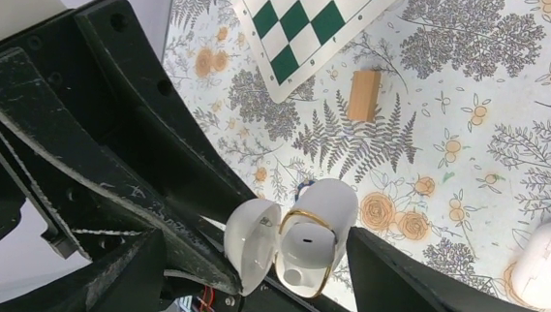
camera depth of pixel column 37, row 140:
5.8in
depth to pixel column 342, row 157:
18.3in
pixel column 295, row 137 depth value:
20.2in
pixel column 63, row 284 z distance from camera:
3.5in
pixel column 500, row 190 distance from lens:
13.9in
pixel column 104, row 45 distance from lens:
6.6in
